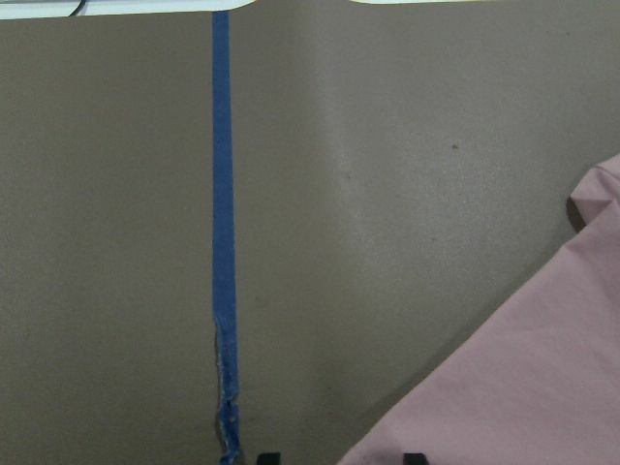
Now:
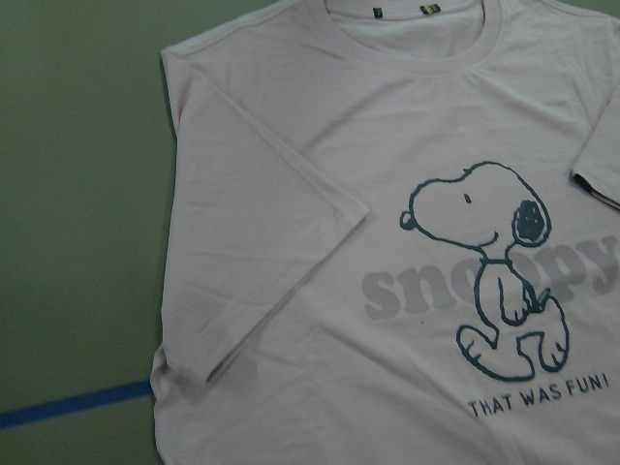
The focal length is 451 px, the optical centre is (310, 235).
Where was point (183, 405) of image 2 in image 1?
out of view
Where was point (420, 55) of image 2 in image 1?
out of view
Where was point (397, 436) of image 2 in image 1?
out of view
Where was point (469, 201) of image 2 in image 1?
out of view
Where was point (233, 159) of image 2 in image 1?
out of view
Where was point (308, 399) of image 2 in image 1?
out of view
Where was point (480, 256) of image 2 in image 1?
out of view
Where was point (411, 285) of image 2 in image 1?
out of view
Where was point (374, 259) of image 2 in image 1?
out of view
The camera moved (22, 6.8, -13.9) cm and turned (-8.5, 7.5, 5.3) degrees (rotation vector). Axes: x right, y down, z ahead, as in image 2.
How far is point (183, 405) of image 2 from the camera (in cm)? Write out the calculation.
In image 1: out of view, so can't triangulate
Depth by eye ≈ 28.6 cm
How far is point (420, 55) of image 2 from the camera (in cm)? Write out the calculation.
In image 1: out of view, so can't triangulate
Depth by eye ≈ 40.2 cm
